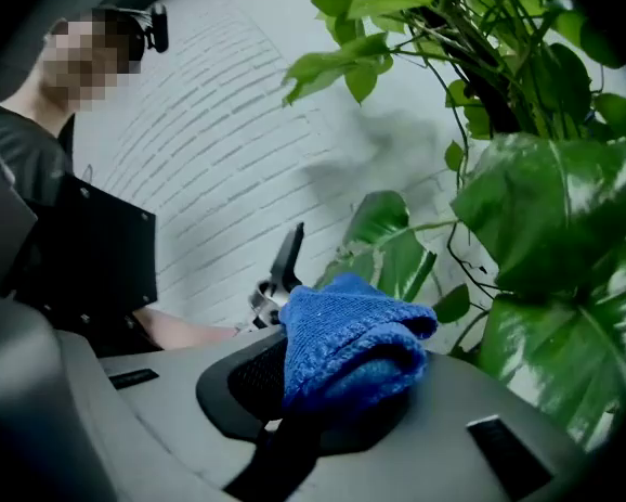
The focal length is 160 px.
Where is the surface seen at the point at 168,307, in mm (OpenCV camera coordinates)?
(-619, 252, 549)

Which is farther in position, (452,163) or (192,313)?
(192,313)

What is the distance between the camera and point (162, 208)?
46.2 centimetres

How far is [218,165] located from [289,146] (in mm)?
238

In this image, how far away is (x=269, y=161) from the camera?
44.3cm

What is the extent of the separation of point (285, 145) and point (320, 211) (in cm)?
23.0

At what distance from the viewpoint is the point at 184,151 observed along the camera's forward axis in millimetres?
421

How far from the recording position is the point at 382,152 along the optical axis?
442 millimetres

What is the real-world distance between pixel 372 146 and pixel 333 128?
0.13 meters

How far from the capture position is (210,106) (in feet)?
1.28

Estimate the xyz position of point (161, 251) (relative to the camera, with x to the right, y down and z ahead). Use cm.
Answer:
(-58.3, 0.8, 49.6)

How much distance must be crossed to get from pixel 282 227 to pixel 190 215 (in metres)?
0.33

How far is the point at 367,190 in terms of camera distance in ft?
1.53

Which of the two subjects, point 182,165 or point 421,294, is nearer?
point 182,165

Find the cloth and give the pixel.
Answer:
[352,339]

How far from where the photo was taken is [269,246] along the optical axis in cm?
49.9

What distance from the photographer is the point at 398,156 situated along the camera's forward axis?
44.5 cm

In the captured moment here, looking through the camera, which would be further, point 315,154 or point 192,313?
point 192,313
